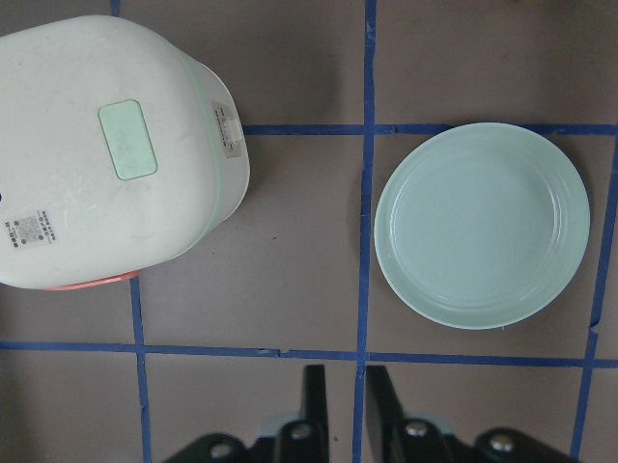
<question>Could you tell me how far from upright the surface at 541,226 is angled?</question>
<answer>87 degrees.</answer>
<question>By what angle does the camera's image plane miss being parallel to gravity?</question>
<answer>77 degrees.</answer>
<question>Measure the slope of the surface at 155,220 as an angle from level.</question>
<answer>15 degrees.</answer>
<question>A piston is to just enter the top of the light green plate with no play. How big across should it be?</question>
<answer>7.4 inches.</answer>
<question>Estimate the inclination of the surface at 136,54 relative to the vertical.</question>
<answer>66 degrees.</answer>
